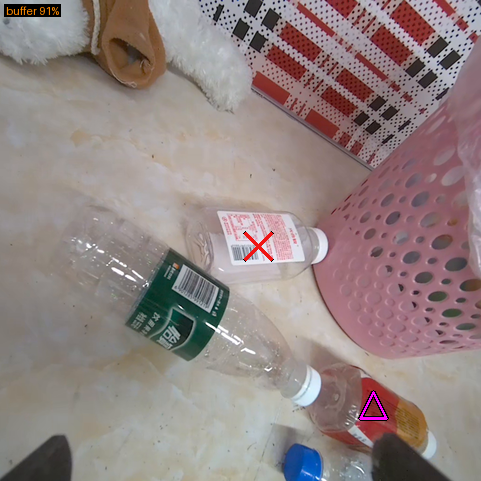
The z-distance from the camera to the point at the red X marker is 0.288 m.
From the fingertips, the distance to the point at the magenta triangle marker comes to 0.223 m.
